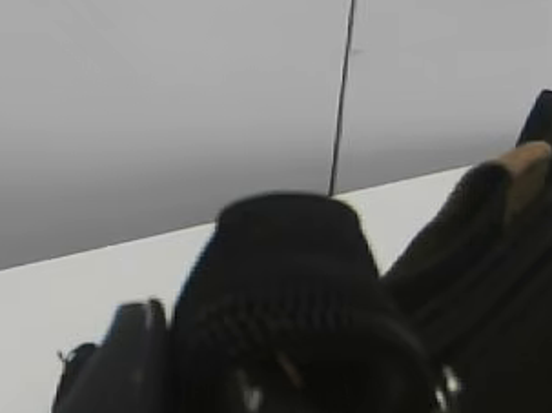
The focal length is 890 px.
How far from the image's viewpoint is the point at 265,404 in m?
0.09

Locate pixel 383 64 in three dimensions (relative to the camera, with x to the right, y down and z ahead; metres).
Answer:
(0.080, -0.107, 0.678)

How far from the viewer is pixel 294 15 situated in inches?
24.40

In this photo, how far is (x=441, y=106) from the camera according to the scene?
0.72m

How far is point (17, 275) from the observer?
527mm

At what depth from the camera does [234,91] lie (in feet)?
2.06

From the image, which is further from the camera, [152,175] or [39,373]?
[152,175]

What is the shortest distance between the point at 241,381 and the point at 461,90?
0.66m

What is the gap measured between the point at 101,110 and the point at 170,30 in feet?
0.23

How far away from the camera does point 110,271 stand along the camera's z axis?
537mm

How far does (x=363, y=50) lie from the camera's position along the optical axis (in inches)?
26.07

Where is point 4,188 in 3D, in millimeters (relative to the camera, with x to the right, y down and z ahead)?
(-179, -11, 576)

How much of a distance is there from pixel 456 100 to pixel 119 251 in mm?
317

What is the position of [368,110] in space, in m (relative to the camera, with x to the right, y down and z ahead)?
(0.071, -0.074, 0.692)

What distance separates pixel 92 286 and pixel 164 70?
15.9cm

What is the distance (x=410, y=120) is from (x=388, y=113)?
23mm

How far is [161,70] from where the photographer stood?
0.59 m

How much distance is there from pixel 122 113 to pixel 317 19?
0.15 metres

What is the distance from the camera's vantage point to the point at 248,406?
9.0 centimetres
